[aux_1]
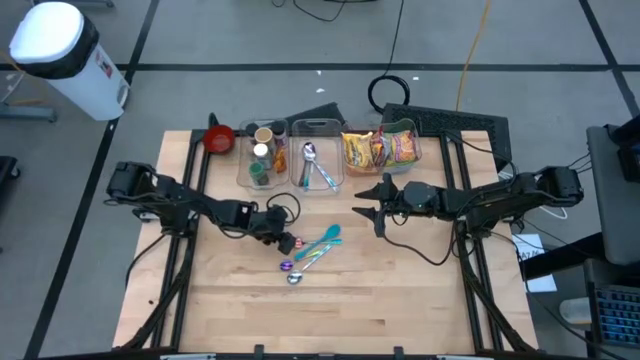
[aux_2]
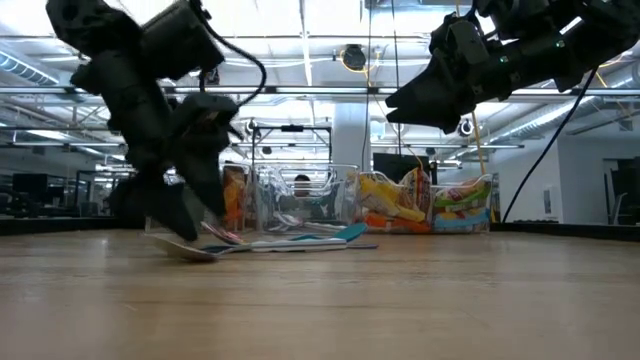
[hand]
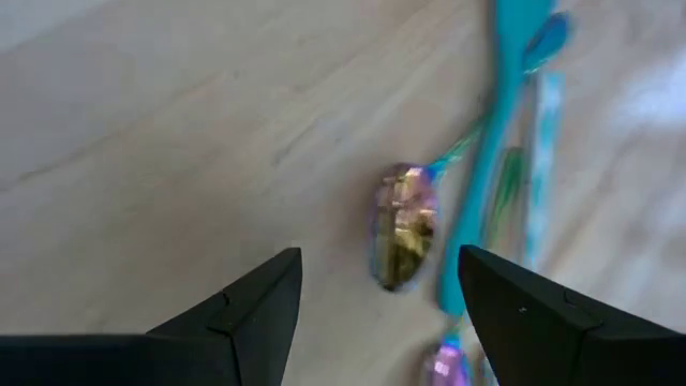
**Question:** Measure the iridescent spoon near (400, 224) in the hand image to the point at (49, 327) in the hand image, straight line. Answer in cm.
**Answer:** 9.9 cm.

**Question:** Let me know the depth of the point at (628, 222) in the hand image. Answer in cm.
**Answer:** 22.7 cm.

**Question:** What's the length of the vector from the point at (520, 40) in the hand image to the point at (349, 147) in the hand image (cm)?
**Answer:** 9.7 cm.

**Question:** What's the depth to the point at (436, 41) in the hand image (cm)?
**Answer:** 14.3 cm.

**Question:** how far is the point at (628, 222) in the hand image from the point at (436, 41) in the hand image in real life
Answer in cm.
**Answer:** 18.9 cm.

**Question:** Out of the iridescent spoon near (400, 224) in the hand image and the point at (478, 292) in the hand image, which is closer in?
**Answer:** The point at (478, 292) in the hand image.

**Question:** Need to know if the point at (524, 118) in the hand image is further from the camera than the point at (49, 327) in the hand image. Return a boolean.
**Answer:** True

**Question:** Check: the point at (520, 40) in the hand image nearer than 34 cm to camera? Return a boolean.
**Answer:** True

